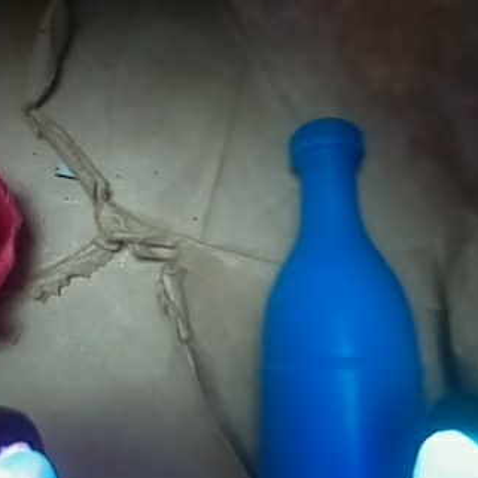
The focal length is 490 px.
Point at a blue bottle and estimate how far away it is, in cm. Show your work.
Pixel: (341, 370)
Endpoints: (261, 369), (420, 369)
Apparent size = 420 − 261 = 159 px
Actual size ≈ 3.2 cm
Depth = focal length × actual size / apparent size = 490 × 3.2 / 159 = 9.9 cm
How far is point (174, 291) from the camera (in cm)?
11.8
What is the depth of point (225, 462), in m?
0.115
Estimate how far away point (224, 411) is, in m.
0.117
